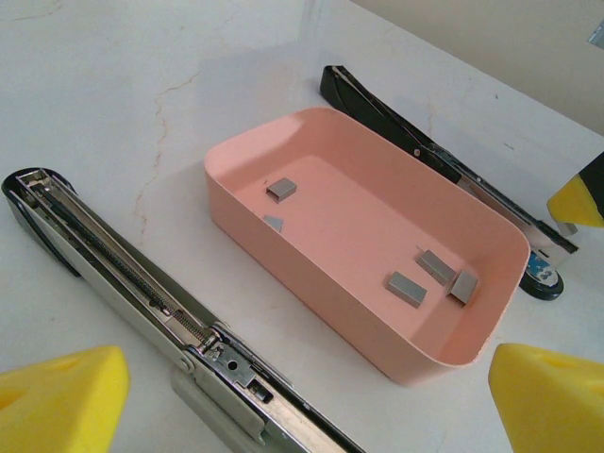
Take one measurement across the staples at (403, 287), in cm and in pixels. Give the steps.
Actual size ≈ 2.4 cm
Edge pixels: (389, 278), (422, 299)
Size in pixels = √((422 − 389)² + (299 − 278)²) = 39 px
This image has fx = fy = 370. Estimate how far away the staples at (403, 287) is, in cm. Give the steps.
Depth = focal length × actual size ÷ size in pixels = 370 × 2.4 ÷ 39 = 22.8 cm
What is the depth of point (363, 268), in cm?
24.1
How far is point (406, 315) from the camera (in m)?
0.223
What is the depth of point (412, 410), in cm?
18.7
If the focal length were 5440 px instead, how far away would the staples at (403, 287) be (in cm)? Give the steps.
Depth = focal length × actual size ÷ size in pixels = 5440 × 2.4 ÷ 39 = 334.8 cm
